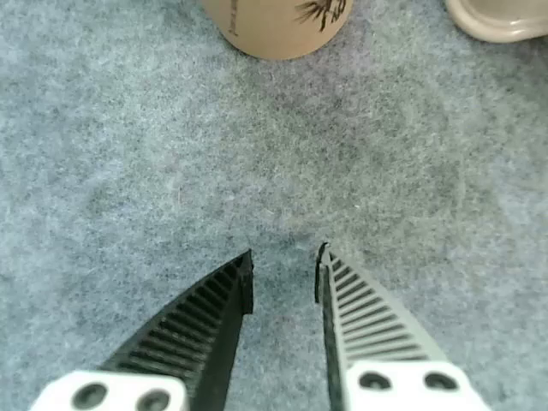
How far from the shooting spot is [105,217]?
0.141m

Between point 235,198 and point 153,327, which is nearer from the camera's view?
point 153,327

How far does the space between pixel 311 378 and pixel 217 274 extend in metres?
0.049

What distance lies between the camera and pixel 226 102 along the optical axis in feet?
0.452

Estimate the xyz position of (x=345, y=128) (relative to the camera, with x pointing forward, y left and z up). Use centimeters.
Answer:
(13.2, -2.5, 2.7)

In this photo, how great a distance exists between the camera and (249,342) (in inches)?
5.19

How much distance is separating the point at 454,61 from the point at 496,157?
0.035m

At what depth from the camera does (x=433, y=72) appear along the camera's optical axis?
13.0 cm

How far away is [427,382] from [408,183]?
2.71 inches

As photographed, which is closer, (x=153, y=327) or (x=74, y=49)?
(x=153, y=327)

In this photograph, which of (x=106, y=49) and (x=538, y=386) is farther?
(x=106, y=49)

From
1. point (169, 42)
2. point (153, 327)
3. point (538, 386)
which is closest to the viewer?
point (153, 327)

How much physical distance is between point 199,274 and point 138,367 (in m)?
0.053

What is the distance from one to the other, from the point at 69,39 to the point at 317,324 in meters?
0.139

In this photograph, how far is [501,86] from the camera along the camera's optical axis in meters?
0.127

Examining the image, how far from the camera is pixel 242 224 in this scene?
0.134 meters

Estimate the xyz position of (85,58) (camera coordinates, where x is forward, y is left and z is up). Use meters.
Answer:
(0.145, 0.070, 0.055)

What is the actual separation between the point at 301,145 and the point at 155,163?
2.09 inches

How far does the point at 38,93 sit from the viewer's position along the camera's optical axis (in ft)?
0.482

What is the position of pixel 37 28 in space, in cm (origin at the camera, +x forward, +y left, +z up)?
(14.9, 9.1, 6.8)

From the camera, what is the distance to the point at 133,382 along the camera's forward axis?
0.075 m

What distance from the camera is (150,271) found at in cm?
13.7

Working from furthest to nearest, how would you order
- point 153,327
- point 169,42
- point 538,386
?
point 169,42 → point 538,386 → point 153,327
